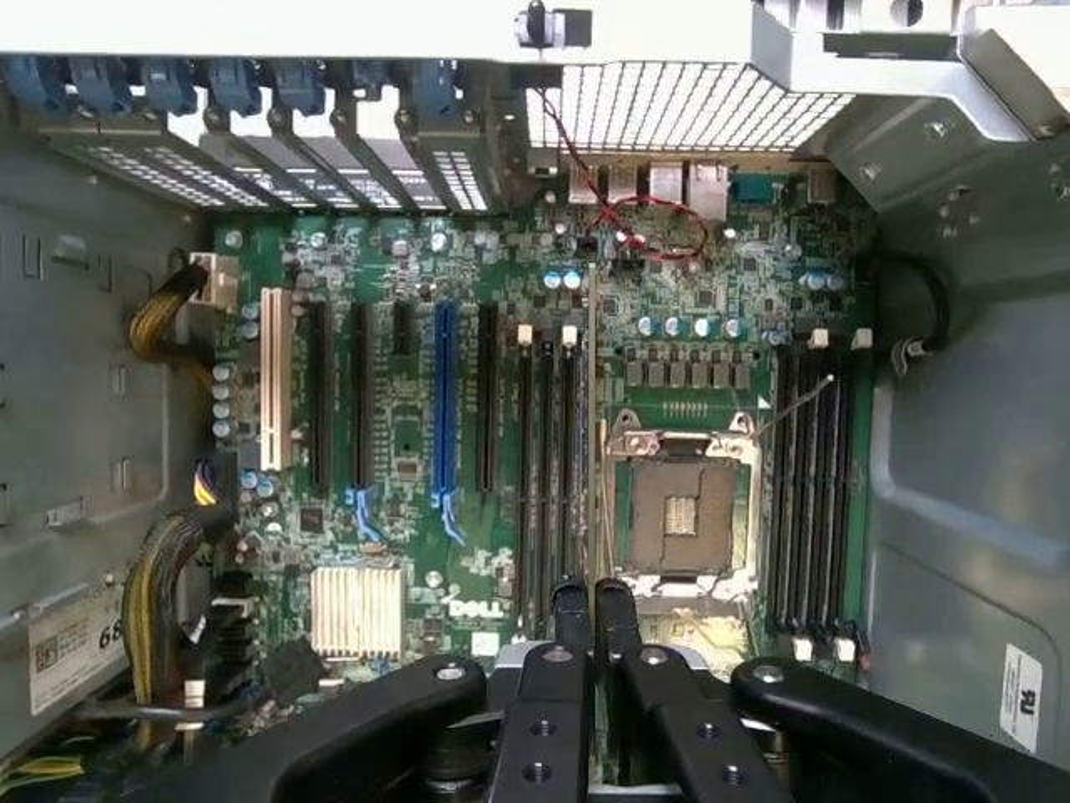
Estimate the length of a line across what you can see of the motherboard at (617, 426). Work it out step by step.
Actual size ≈ 31.7 cm
Endpoints: (214, 433), (866, 423)
Apparent size = √((866 - 214)² + (433 - 423)²) = 652 px
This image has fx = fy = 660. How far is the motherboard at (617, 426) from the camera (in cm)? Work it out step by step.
Depth = focal length · actual size / apparent size = 660 · 31.7 / 652 = 32.1 cm
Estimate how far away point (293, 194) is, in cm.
28.8
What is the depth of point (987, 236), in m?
0.24
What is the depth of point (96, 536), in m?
0.25
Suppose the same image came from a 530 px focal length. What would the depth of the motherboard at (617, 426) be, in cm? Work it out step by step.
Depth = focal length · actual size / apparent size = 530 · 31.7 / 652 = 25.8 cm
